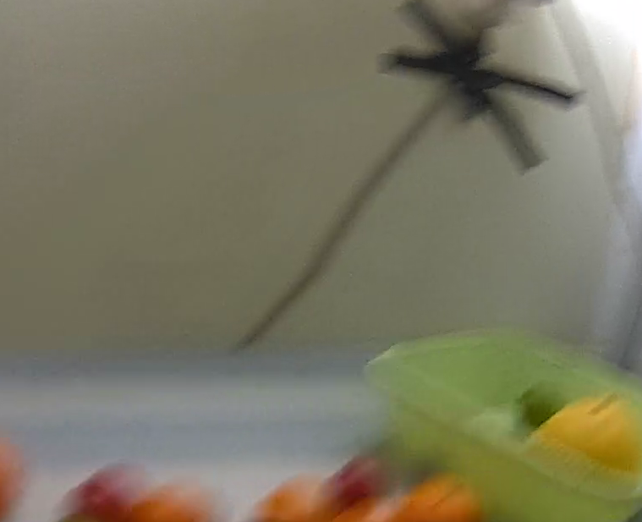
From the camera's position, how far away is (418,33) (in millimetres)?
505

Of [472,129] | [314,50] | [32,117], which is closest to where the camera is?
[32,117]

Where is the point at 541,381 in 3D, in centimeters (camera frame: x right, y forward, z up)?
(15.7, 42.0, -7.7)

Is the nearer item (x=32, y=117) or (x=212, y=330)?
(x=32, y=117)

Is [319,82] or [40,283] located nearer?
[40,283]

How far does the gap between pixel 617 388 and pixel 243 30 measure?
0.357 m

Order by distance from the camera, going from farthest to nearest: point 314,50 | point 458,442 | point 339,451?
1. point 314,50
2. point 339,451
3. point 458,442

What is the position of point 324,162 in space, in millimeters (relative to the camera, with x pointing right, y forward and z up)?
(4, 497, 78)

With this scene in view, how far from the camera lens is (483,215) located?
58.2 centimetres

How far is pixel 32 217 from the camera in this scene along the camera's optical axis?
1.334ft

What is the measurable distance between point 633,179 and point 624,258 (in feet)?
0.291

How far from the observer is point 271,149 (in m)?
0.475

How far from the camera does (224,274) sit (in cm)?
48.4

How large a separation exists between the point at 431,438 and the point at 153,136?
0.279 m

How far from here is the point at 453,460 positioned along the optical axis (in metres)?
0.297

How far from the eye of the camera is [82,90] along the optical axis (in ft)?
1.320

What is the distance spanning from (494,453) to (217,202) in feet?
0.924

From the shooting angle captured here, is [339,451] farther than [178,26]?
No

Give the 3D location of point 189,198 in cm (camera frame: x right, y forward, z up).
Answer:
(-9.5, 45.6, 4.7)

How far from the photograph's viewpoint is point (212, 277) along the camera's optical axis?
480 millimetres

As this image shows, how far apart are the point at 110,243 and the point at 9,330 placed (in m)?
0.098

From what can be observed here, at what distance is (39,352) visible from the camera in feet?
1.389

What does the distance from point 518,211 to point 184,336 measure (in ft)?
1.125
